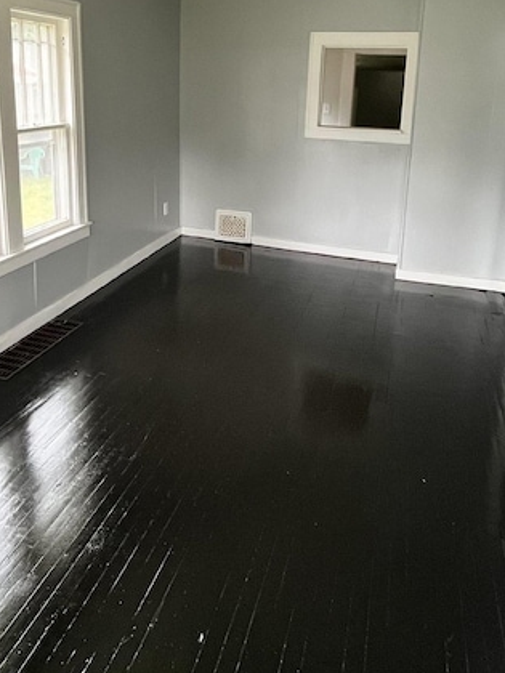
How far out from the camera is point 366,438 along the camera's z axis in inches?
111

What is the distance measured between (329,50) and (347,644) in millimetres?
4269

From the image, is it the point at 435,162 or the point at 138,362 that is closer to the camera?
the point at 138,362

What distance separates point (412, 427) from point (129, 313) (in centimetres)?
199

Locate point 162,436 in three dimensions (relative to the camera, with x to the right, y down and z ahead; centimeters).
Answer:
(-42, 42, 273)

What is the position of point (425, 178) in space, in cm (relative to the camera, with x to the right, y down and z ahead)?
(137, -128, 435)

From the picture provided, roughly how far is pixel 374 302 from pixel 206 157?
219 centimetres

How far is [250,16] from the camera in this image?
14.9ft

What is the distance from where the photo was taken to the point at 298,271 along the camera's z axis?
15.8 feet

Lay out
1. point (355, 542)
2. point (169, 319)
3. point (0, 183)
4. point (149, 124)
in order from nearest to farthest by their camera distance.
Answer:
1. point (355, 542)
2. point (0, 183)
3. point (169, 319)
4. point (149, 124)

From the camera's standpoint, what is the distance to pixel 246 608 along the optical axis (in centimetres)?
200

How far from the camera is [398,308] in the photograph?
418cm

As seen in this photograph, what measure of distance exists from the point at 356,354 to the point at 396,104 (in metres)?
2.38

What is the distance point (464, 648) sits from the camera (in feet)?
6.34

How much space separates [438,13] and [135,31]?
2313mm

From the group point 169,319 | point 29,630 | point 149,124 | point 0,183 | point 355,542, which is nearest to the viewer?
point 29,630

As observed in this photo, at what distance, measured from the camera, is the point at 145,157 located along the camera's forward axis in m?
4.57

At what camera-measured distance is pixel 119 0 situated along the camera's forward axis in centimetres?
367

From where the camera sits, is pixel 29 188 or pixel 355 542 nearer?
pixel 355 542

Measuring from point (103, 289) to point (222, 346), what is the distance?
1.27m

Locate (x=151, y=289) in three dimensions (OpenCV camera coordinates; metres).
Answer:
(-0.78, -0.40, 4.31)

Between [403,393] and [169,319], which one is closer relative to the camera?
[403,393]

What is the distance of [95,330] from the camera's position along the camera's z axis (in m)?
3.65
